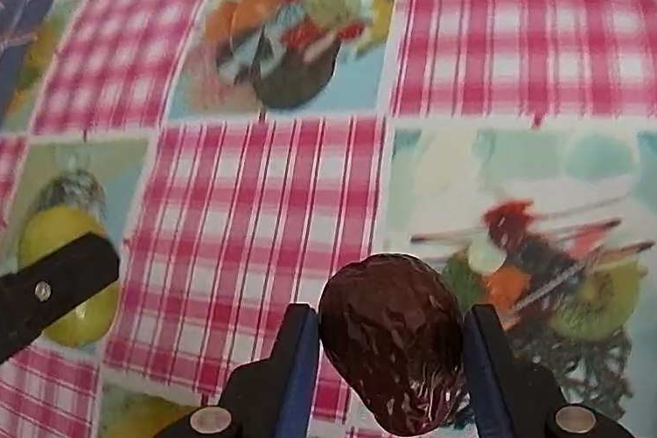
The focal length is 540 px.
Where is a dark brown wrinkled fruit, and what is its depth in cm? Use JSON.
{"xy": [389, 316], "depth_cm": 10.7}
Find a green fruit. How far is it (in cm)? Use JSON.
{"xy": [54, 226], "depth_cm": 14.9}
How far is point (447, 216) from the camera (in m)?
0.201
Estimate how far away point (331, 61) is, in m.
0.243
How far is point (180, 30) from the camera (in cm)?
28.2
